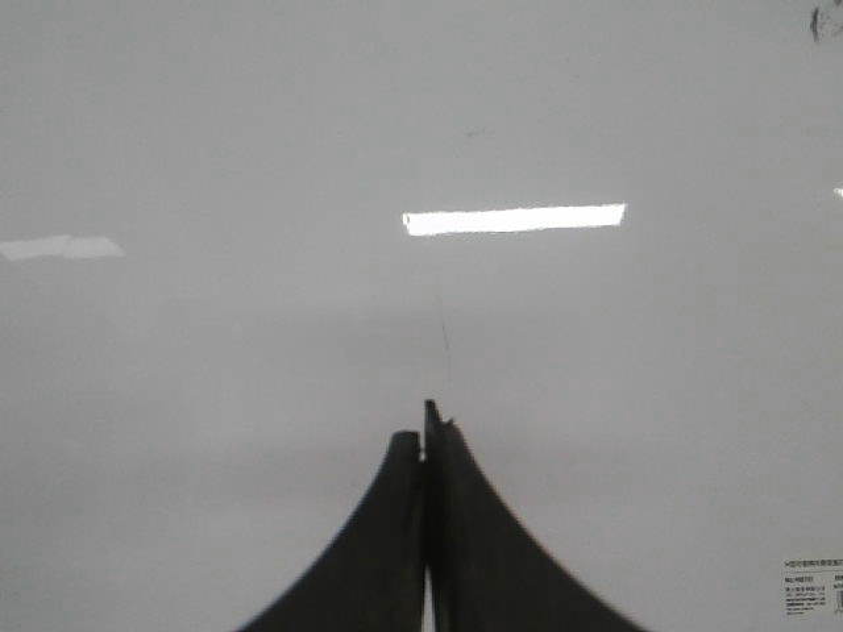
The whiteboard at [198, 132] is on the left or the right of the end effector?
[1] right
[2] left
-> 2
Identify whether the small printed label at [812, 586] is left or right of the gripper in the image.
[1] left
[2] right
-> 2
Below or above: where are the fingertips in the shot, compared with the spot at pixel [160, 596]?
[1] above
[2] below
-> 1
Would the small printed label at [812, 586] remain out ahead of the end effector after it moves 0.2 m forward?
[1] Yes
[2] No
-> 2
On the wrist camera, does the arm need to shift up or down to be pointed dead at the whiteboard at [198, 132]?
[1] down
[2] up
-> 2
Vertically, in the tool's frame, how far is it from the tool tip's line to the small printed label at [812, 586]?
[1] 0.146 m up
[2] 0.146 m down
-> 2
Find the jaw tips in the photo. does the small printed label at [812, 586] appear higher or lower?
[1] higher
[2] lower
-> 2
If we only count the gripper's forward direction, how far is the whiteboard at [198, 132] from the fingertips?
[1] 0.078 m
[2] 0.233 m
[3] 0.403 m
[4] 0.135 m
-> 2
